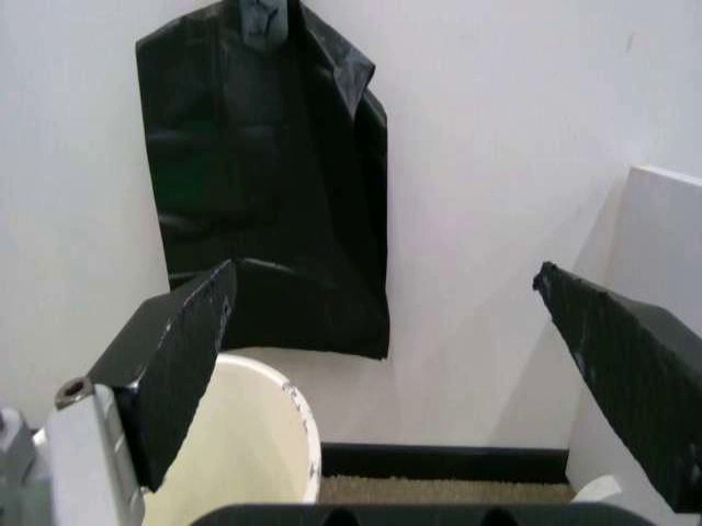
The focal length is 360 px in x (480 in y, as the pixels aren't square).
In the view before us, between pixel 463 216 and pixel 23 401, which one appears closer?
pixel 463 216

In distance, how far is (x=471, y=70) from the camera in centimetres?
43.6

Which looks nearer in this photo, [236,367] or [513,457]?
[236,367]

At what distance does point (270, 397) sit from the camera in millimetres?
389

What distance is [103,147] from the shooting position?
48.3 cm

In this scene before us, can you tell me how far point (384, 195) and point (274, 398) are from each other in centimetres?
21.9

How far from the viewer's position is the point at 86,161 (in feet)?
1.604

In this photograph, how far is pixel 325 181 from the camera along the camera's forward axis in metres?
0.453

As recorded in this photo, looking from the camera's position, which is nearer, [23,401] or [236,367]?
[236,367]

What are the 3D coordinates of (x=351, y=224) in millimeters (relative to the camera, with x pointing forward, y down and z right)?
(466, -40, 5)

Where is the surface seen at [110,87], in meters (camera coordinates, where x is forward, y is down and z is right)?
(0.460, -0.173, -0.309)

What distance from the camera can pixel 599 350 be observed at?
0.317ft

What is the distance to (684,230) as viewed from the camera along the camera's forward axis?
0.402m

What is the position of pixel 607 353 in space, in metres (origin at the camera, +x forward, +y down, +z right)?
(0.094, 0.018, 0.069)

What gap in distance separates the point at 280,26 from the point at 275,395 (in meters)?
0.305

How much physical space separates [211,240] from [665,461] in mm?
478

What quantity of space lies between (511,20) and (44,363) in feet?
2.611

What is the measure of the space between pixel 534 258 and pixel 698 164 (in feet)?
0.699

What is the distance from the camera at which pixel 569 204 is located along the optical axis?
477 millimetres

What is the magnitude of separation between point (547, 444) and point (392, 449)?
0.257 metres

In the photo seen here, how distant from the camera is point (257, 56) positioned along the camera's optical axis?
0.407 meters
